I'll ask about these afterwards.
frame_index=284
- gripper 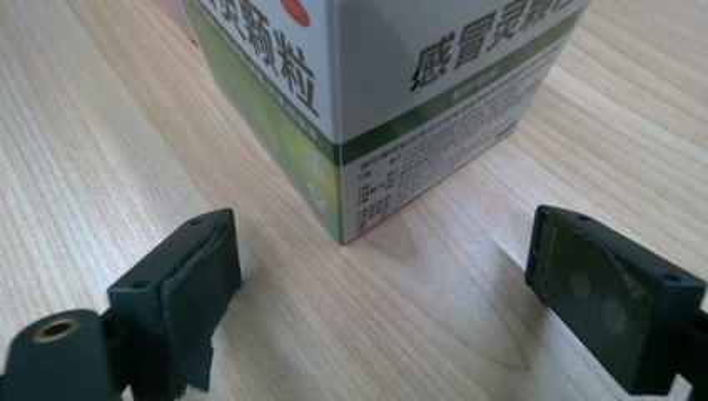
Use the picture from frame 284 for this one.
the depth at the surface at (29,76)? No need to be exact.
14 cm

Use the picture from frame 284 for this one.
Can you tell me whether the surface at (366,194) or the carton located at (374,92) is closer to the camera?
the carton located at (374,92)

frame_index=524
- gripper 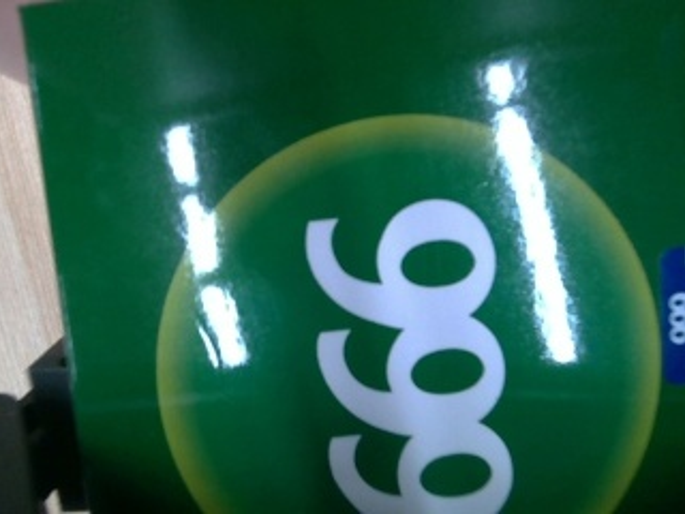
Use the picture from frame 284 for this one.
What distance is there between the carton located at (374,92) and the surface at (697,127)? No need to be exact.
14 cm

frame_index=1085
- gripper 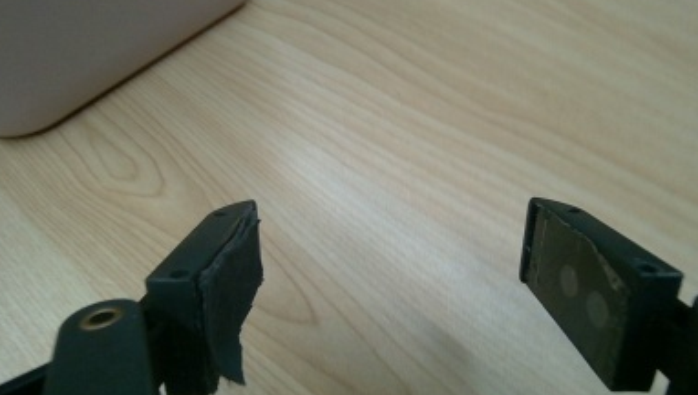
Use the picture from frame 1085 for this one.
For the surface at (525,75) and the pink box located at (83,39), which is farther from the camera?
the surface at (525,75)

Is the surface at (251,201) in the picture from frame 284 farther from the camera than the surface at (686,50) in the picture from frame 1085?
no

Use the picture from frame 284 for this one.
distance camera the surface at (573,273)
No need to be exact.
7 cm

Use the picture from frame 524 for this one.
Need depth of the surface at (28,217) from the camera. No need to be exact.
12 cm

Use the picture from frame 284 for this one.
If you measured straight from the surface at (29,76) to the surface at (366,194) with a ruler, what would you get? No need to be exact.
14 cm

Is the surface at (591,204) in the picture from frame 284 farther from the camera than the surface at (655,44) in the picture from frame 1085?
no

